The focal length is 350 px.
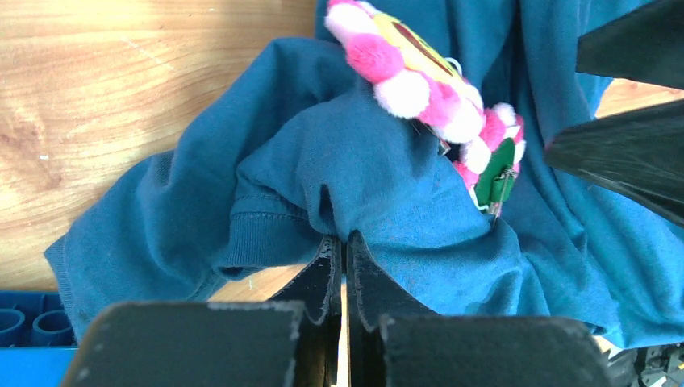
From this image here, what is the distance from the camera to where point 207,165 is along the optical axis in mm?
119

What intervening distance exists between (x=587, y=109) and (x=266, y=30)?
147 mm

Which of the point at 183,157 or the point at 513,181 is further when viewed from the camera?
the point at 513,181

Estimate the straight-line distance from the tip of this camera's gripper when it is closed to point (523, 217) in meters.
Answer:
0.107

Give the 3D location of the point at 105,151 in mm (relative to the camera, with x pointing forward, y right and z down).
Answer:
(134, -95, -18)

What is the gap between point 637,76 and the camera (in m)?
0.141

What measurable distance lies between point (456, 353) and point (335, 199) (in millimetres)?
83

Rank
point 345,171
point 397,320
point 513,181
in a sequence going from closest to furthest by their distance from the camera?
point 397,320, point 345,171, point 513,181

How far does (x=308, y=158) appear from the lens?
11.5 centimetres

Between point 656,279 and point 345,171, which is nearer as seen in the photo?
point 345,171

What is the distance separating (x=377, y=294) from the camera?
0.082 m

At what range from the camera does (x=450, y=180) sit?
0.138 m

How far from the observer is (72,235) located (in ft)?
0.364

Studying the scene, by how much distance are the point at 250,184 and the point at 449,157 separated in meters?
0.087

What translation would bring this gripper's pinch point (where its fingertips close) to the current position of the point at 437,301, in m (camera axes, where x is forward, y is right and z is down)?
(0.009, 0.042, 0.030)

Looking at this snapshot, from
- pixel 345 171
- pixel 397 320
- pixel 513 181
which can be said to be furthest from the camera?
pixel 513 181

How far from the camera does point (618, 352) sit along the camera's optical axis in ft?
1.191

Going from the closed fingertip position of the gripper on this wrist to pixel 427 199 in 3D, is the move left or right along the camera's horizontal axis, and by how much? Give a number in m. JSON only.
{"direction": "right", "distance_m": 0.032}

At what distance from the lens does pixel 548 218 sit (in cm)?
18.8

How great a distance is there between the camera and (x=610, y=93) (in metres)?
0.253

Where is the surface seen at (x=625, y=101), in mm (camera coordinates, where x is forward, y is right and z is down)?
(263, 212, -72)

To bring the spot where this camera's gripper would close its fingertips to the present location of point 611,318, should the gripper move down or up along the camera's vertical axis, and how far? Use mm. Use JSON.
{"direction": "down", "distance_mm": 46}

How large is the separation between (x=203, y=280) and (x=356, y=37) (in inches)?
3.83

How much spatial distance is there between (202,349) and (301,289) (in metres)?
0.054

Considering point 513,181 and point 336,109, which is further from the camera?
point 513,181

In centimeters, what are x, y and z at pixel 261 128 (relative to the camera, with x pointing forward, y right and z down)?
(12.8, -3.2, -2.5)

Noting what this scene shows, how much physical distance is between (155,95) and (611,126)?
15.9 cm
